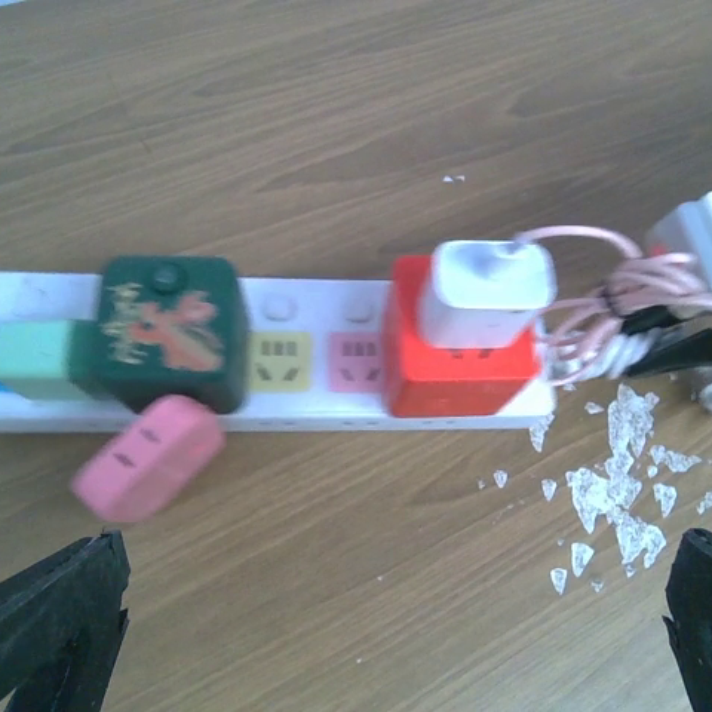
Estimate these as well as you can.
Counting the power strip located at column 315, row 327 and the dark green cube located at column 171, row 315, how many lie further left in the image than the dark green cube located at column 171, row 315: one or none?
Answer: None.
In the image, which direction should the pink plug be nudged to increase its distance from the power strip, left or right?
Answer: Left.
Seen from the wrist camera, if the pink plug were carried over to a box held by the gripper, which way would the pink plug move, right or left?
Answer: Right.
